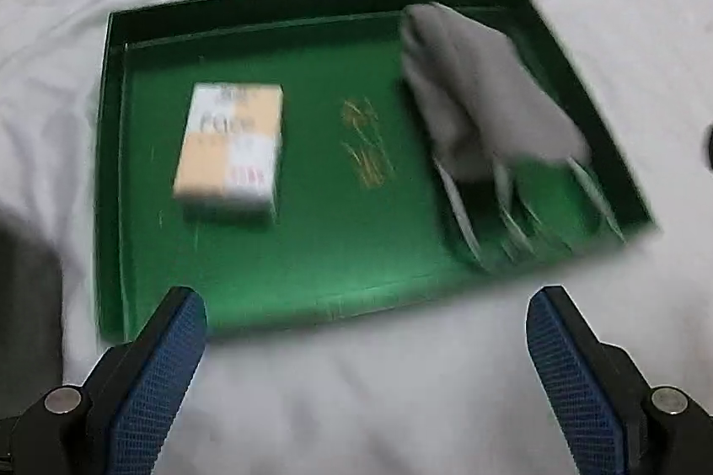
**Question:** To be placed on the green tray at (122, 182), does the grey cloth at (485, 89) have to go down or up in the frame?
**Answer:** down

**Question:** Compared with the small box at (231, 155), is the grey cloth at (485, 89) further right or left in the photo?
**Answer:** right

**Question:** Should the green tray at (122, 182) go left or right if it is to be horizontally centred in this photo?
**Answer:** right

